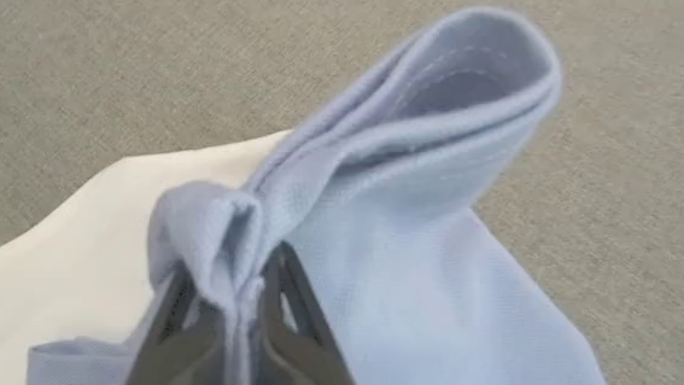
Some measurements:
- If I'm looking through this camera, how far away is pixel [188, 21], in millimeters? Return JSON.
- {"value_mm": 296}
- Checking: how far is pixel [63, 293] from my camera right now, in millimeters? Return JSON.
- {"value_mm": 225}
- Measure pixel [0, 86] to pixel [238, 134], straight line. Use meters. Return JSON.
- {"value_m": 0.120}
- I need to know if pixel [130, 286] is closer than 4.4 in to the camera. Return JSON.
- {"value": false}
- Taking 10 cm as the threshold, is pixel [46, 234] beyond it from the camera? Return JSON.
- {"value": true}
